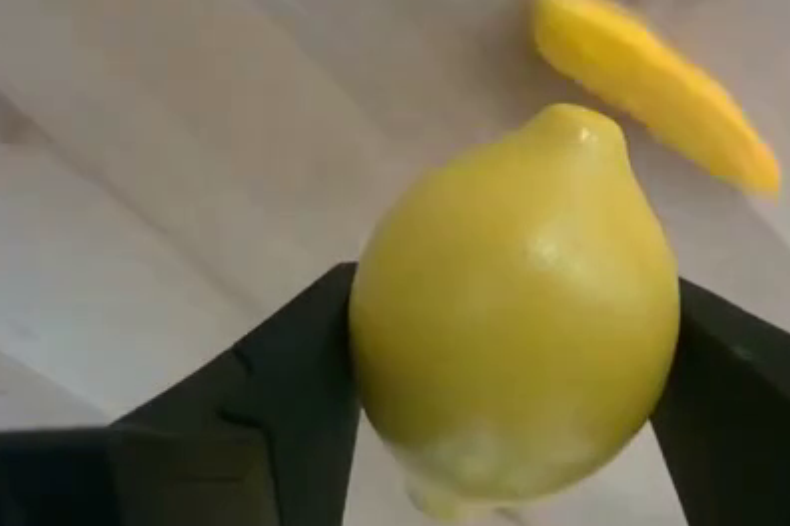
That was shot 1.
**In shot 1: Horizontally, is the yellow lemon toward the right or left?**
right

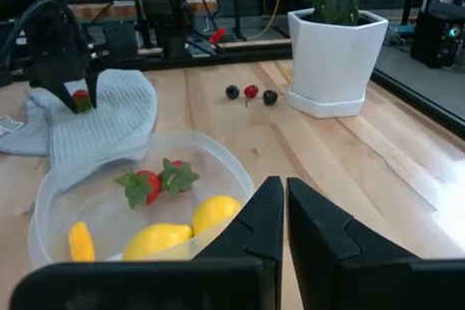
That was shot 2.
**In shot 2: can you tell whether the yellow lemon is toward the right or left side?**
left

